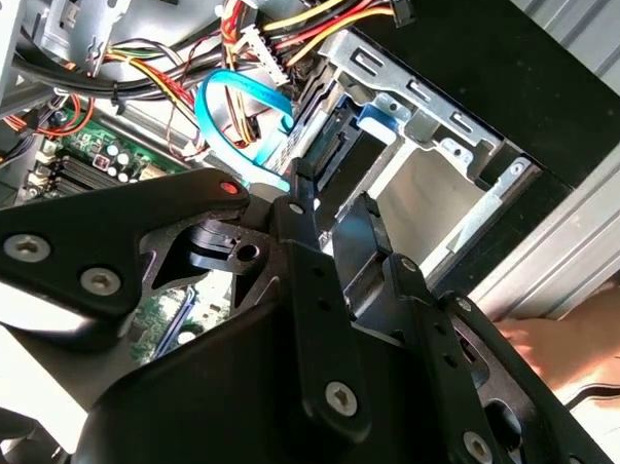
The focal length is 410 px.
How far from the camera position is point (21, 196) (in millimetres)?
330

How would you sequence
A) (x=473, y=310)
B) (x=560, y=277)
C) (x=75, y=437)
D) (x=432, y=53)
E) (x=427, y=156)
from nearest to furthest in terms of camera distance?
(x=75, y=437) < (x=473, y=310) < (x=432, y=53) < (x=427, y=156) < (x=560, y=277)

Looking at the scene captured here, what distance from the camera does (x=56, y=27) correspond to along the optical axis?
230 mm

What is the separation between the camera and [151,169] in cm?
31.5

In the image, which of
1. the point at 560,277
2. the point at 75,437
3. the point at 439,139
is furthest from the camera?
the point at 560,277

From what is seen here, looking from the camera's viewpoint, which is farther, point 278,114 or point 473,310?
point 278,114

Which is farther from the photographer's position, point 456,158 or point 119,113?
point 119,113

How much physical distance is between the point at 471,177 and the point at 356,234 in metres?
0.066

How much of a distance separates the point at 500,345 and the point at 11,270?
11.1cm

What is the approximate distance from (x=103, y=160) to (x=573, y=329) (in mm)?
476

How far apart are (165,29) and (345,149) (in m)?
0.190

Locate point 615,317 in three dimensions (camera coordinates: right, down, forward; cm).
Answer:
(32.7, 9.2, 43.5)

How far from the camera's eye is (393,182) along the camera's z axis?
1.065ft

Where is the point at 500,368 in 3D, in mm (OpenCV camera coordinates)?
(48, 35, 103)

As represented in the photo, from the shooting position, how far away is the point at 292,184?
0.135 metres

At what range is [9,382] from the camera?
0.066 m

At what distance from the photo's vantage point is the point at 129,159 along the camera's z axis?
0.312 meters

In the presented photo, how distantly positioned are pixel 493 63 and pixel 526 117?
26 mm

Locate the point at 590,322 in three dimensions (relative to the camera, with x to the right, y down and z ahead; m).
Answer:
(0.297, 0.096, 0.430)

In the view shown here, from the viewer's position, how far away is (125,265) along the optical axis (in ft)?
0.238

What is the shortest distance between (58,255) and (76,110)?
0.859 ft

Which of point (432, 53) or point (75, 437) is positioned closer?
point (75, 437)

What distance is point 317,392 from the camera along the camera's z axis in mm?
63
